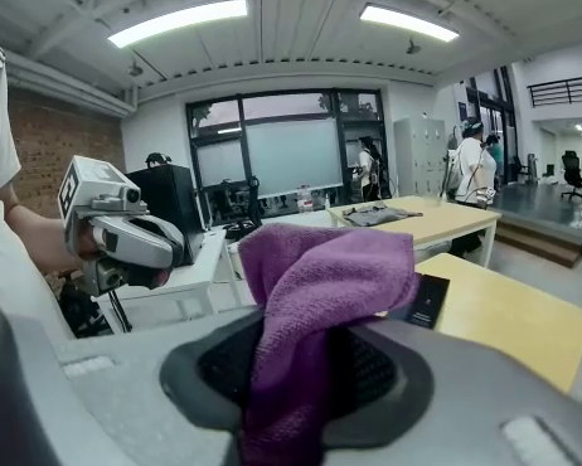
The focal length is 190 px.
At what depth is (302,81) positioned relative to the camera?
2464mm

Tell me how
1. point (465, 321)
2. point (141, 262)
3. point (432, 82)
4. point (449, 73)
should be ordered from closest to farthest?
point (141, 262)
point (465, 321)
point (449, 73)
point (432, 82)

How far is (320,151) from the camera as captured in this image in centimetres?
305.4

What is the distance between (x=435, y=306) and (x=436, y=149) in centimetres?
332.9

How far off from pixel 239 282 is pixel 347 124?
3057 mm

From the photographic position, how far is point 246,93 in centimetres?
261.2

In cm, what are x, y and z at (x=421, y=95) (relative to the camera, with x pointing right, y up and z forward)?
(244.1, 255.9, 260.5)

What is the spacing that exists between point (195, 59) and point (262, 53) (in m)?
0.888

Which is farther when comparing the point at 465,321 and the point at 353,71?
the point at 353,71

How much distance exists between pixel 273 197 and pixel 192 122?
1.843 m

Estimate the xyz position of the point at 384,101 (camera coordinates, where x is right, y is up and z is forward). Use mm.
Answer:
(1680, 2352, 2751)

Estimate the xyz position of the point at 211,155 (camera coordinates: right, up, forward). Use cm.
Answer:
(-131.1, 123.9, 283.9)

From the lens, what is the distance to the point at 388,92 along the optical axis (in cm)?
257.1

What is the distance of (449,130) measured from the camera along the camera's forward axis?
276.6cm

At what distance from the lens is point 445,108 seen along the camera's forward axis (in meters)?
2.647

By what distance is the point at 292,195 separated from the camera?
125.38 inches

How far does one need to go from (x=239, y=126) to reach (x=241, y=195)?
1134mm

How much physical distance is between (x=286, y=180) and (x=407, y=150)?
2.033 m

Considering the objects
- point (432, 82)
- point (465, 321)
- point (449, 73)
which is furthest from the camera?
point (432, 82)

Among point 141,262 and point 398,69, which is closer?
point 141,262

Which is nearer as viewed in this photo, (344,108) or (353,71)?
(353,71)

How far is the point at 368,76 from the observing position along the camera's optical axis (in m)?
2.385

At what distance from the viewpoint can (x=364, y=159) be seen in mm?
2613
